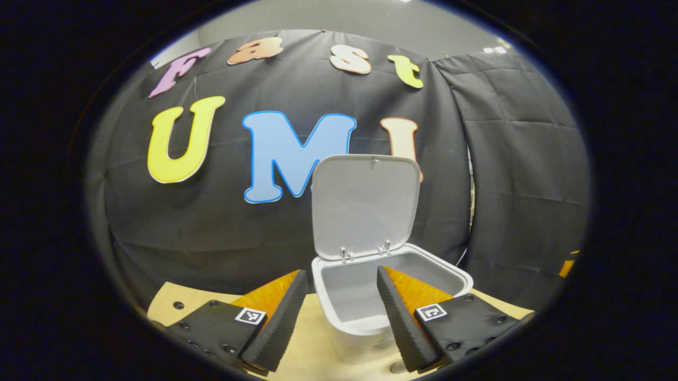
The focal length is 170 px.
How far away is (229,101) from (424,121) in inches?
33.11

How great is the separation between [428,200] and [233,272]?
0.843m

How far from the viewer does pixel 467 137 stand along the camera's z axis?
527mm

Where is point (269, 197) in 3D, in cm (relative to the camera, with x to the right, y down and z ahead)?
(-21.3, 1.0, 50.2)

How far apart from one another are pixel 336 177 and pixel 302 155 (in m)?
0.313

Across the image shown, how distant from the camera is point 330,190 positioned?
0.876 ft

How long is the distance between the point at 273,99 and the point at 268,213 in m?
0.461

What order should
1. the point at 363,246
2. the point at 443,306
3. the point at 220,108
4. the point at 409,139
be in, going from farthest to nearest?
the point at 409,139 > the point at 220,108 > the point at 363,246 > the point at 443,306

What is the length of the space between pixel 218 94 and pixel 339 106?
49.1 cm

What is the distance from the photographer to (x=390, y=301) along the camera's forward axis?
89mm

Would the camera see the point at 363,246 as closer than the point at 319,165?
No

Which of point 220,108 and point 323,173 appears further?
point 220,108

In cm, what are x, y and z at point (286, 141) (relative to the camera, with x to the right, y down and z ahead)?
(-16.6, -19.8, 51.0)

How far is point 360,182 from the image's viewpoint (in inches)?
10.87

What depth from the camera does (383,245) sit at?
32.0cm

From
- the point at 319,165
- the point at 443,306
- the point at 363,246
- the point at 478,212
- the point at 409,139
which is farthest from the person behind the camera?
the point at 409,139

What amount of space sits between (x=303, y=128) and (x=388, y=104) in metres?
0.409

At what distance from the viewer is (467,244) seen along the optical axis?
0.573 metres

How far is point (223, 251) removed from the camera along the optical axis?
448 millimetres

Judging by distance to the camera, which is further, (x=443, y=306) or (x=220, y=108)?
(x=220, y=108)

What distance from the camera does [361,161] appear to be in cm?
26.6

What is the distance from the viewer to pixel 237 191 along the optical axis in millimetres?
468

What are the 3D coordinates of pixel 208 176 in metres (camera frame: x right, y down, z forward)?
(-0.414, -0.068, 0.427)
